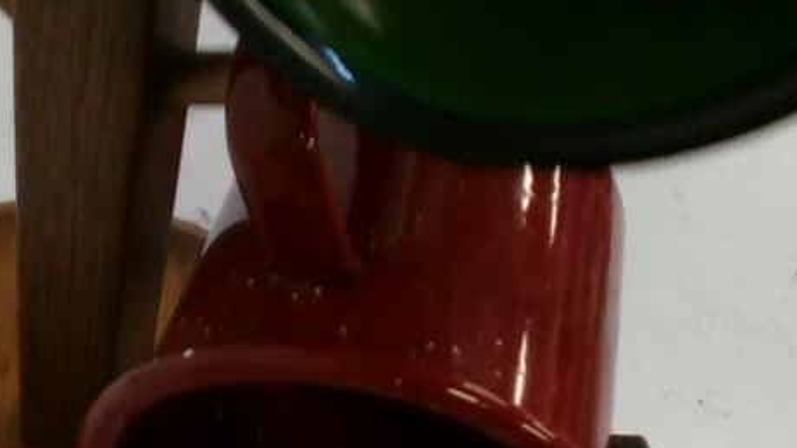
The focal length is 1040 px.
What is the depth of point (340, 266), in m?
0.14
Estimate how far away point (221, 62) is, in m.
0.16
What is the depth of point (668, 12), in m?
0.11
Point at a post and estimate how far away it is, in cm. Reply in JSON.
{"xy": [83, 164], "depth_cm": 17.6}
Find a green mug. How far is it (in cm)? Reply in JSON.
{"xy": [575, 9], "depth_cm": 11.3}
